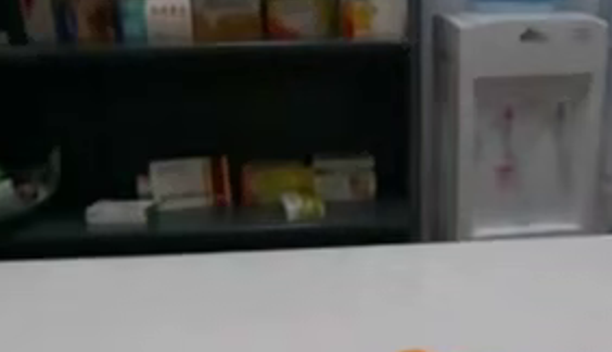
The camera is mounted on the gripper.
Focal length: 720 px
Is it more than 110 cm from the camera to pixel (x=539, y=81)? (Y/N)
Y.
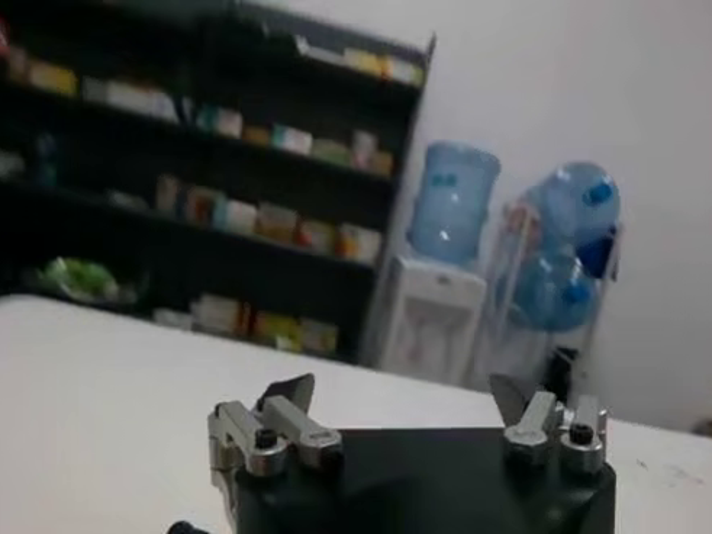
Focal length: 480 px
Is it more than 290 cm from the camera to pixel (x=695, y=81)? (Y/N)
N.
